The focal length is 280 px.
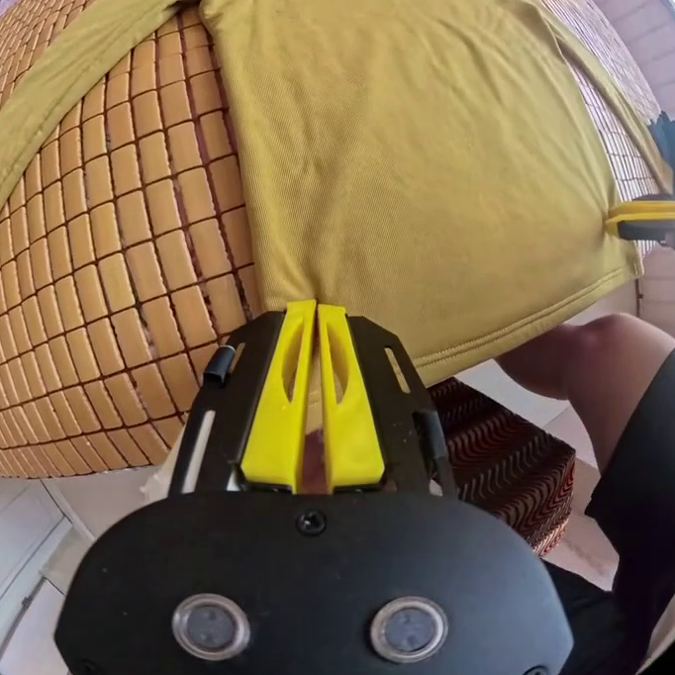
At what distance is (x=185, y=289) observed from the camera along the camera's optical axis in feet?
0.59

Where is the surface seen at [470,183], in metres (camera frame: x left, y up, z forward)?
(-0.117, 0.128, 0.201)

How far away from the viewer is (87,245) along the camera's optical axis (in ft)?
0.50

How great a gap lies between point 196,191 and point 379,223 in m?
0.14

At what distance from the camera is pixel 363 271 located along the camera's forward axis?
195mm

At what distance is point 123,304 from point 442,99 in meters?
0.32

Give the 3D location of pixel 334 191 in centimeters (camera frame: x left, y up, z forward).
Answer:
(0.2, 10.4, 18.2)

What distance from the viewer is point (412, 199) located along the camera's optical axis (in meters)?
0.19

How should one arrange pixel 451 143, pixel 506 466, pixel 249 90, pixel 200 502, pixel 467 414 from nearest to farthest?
pixel 200 502
pixel 249 90
pixel 451 143
pixel 506 466
pixel 467 414

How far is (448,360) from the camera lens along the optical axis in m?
0.22

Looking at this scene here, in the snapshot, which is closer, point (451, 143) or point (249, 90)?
point (249, 90)

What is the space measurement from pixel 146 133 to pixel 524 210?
342mm

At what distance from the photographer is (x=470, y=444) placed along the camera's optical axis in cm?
44.6

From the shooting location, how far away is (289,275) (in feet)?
0.60

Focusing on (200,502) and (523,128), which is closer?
(200,502)

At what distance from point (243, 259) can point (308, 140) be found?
0.10 m

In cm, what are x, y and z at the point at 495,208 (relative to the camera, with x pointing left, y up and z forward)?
(-14.3, 11.0, 20.9)

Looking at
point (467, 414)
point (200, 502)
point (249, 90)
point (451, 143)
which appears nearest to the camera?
point (200, 502)

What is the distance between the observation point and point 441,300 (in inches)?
8.34

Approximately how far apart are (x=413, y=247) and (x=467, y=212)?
0.208 feet

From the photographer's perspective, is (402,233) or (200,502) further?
(402,233)

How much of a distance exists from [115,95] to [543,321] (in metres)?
0.45

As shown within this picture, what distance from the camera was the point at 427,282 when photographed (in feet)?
0.68
